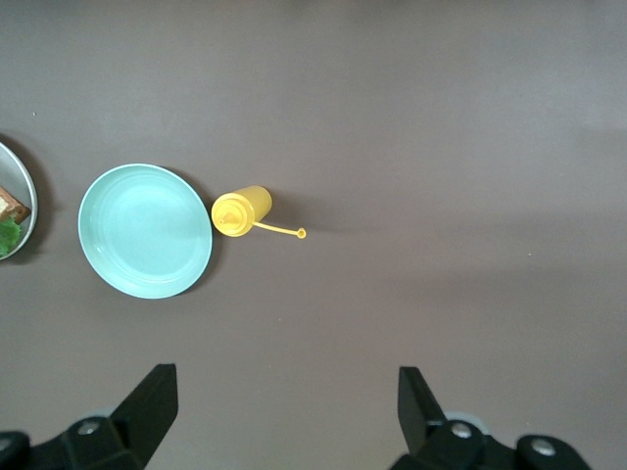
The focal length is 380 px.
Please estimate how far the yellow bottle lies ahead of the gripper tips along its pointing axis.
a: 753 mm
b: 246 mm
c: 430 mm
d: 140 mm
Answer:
b
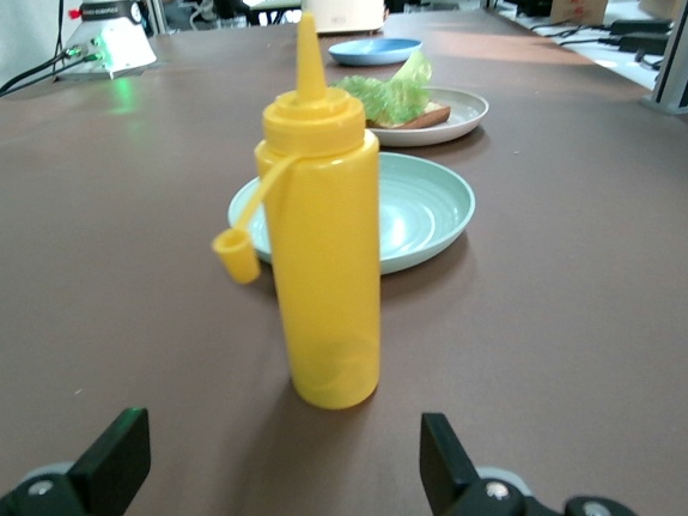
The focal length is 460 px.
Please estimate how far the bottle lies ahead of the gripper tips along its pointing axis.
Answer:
8 mm.
